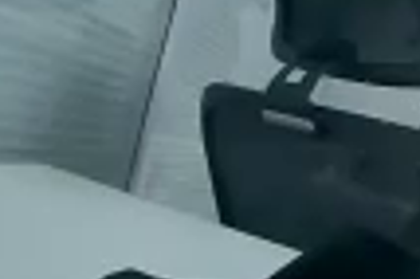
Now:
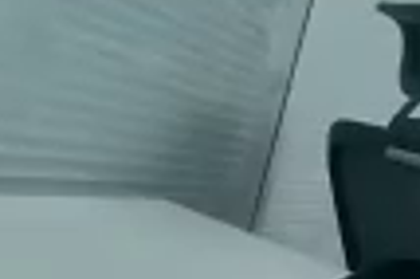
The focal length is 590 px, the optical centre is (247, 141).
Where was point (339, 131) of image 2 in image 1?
[213, 94]
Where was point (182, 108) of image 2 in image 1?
[57, 70]
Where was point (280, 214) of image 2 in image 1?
[152, 175]
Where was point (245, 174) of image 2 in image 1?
[119, 136]
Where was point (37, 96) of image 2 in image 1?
out of view
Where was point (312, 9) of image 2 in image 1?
out of view
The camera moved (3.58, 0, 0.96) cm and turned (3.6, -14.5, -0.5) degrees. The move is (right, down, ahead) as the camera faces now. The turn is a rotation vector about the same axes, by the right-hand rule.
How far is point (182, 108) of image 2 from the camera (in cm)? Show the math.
Match in image 1: (57, 70)
Lens distortion: too large to triangulate
Estimated depth ≈ 81.2 cm
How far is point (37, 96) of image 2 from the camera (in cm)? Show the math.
Match in image 1: out of view, so can't triangulate
Estimated depth ≈ 59.7 cm
